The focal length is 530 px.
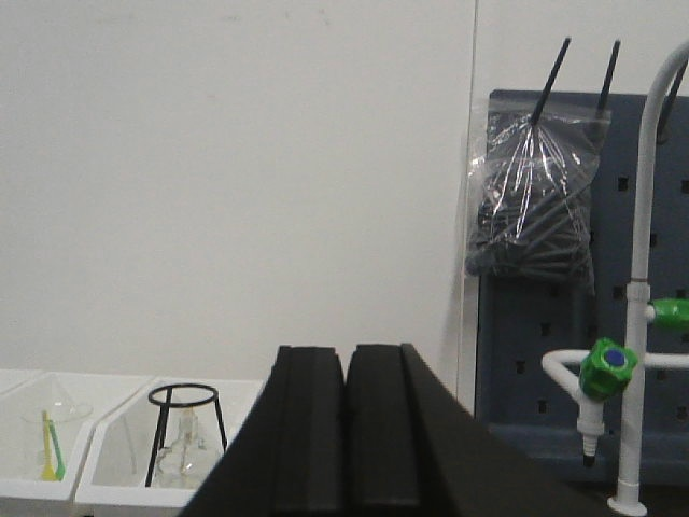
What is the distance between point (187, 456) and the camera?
0.639m

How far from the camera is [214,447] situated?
0.664 metres

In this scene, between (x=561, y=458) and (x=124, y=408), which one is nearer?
(x=124, y=408)

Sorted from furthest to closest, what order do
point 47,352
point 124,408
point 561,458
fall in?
point 47,352 > point 561,458 > point 124,408

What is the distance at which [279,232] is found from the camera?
821 millimetres

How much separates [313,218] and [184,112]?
254mm

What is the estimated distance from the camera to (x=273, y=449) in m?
0.081

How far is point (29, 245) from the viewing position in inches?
32.64

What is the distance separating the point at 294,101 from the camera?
2.670 feet

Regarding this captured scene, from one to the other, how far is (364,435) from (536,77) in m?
0.773

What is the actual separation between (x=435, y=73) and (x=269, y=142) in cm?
27.0

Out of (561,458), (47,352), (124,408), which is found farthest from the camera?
(47,352)

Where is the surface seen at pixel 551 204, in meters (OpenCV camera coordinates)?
(0.286, -0.053, 0.735)

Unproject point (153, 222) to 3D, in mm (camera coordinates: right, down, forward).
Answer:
(-292, -31, 824)

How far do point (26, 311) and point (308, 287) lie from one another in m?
0.436

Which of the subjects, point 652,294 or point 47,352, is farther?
point 47,352

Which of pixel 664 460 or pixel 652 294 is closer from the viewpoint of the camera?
pixel 664 460

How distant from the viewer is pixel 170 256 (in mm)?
825

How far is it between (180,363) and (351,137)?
0.437 metres

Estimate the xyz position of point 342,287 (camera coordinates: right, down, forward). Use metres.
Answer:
(0.000, 0.069, 0.823)

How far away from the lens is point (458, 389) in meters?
0.819

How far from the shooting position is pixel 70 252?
32.59 inches

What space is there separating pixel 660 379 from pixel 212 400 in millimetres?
638
